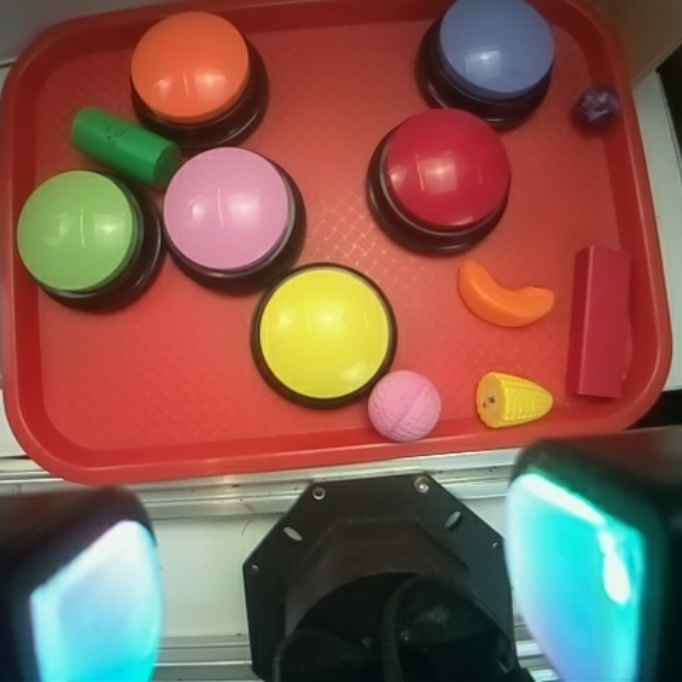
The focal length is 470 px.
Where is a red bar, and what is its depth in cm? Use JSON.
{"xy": [598, 321], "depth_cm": 28.6}
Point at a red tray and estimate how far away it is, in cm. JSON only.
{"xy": [174, 411], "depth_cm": 28.7}
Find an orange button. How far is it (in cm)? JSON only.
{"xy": [192, 70], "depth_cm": 26.2}
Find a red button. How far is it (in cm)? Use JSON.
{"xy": [442, 175], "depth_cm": 25.9}
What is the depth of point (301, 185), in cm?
29.7
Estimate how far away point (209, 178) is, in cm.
25.9
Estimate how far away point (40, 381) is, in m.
0.286
